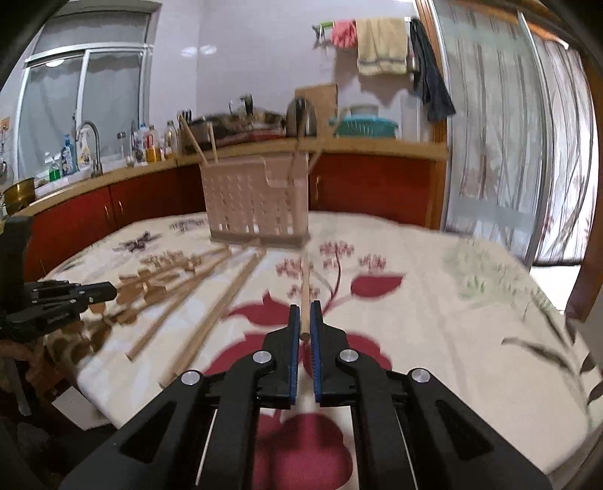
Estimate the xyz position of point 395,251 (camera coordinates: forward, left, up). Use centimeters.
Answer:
(35.3, -14.8, 0.5)

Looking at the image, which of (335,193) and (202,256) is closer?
(202,256)

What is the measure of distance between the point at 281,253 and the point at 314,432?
0.891 feet

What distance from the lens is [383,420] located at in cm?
4.4

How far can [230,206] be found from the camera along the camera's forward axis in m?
0.366

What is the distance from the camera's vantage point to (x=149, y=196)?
0.871 meters

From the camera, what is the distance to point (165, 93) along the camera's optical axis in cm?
118.6

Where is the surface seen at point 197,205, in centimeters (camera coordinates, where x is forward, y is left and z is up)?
(100.8, 51.1, 23.6)

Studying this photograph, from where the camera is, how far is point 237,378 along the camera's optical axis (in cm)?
6.2

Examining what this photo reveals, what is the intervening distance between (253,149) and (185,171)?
46.0cm

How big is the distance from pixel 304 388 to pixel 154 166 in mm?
1114

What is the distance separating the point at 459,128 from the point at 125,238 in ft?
5.158

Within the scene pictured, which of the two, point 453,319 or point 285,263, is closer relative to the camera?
point 453,319

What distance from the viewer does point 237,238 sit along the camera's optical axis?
0.389 metres

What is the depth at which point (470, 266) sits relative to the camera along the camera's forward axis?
29.4cm

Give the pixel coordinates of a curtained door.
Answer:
[501, 151]

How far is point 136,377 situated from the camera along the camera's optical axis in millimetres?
140

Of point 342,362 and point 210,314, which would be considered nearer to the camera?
point 342,362
